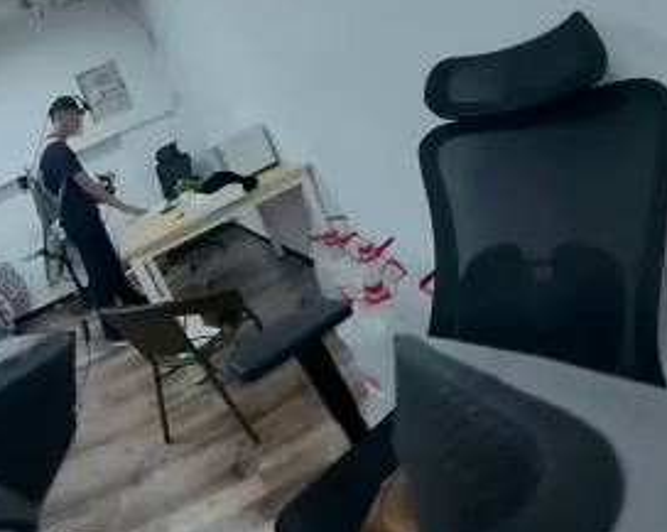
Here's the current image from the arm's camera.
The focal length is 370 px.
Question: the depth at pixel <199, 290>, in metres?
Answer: 2.73 metres, roughly.

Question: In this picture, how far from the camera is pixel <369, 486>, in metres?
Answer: Its depth is about 0.64 metres.

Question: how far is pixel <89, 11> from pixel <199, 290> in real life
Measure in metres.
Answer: It's about 3.01 metres.

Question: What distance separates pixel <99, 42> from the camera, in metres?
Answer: About 2.67 metres from the camera.

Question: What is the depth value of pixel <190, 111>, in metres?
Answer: That's 3.02 metres.

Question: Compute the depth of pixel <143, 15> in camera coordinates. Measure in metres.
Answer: About 2.72 metres from the camera.

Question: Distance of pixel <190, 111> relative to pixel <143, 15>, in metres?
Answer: That's roughly 1.17 metres.

